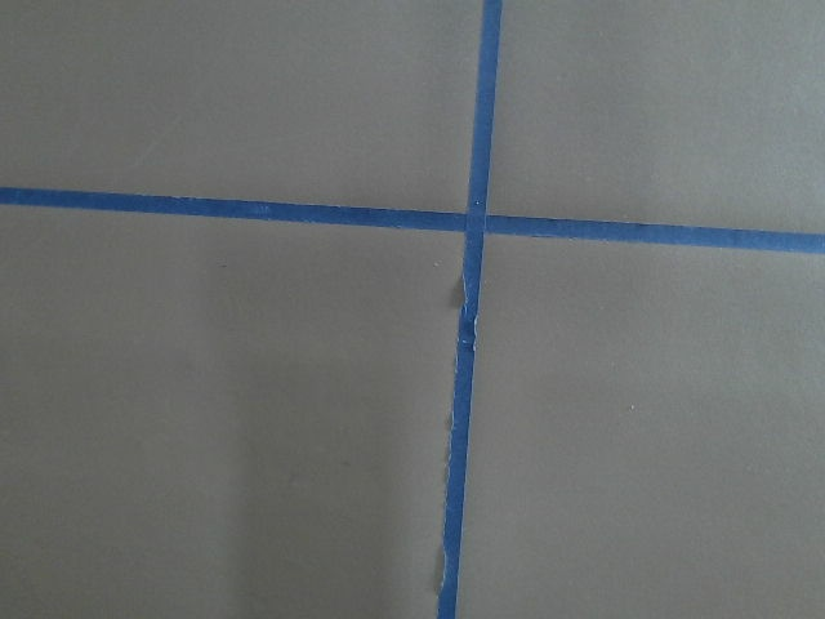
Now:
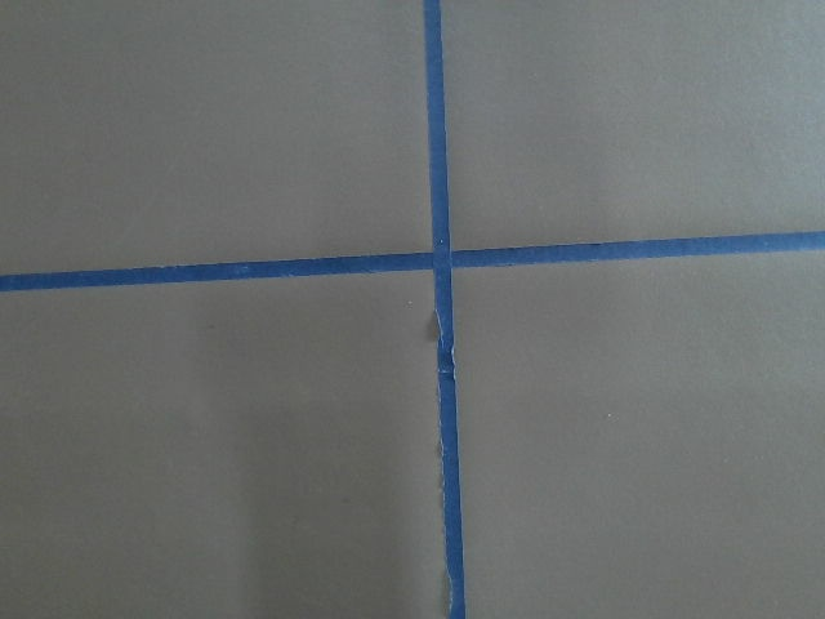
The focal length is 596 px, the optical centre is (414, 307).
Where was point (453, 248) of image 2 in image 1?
[488, 212]
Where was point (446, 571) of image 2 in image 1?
[442, 548]
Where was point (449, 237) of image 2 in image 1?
[486, 200]
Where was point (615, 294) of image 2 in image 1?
[656, 280]
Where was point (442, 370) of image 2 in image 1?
[462, 340]
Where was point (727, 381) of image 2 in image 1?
[762, 385]
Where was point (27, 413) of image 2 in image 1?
[22, 335]
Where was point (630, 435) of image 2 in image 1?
[652, 430]
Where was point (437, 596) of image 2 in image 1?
[430, 571]
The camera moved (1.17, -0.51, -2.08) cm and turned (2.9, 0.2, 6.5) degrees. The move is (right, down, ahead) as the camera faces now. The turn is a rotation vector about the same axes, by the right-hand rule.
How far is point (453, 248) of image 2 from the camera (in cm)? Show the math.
Same point in image 1: (488, 212)
Lens distortion: small
With the camera's turn undone = (488, 212) rotated by (-2.9, -0.2, -6.5) degrees = (476, 235)
Shift in x = 476 - 453 = 23 px
Pixels from centre = 476 - 414 = 62 px
Depth = (focal length * move right - pixels from centre * move ahead) / shift = (596 * 1.17 - 62 * (-2.08)) / 23 = (697.32 - (-128.96)) / 23 = 826.28 / 23 = 35.9 cm
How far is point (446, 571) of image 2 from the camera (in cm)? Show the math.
Same point in image 1: (442, 548)
Lens distortion: small
With the camera's turn undone = (442, 548) rotated by (-2.9, -0.2, -6.5) degrees = (470, 579)
Shift in x = 470 - 446 = 24 px
Pixels from centre = 470 - 414 = 56 px
Depth = (focal length * move right - pixels from centre * move ahead) / shift = (596 * 1.17 - 56 * (-2.08)) / 24 = (697.32 - (-116.48)) / 24 = 813.8 / 24 = 33.9 cm
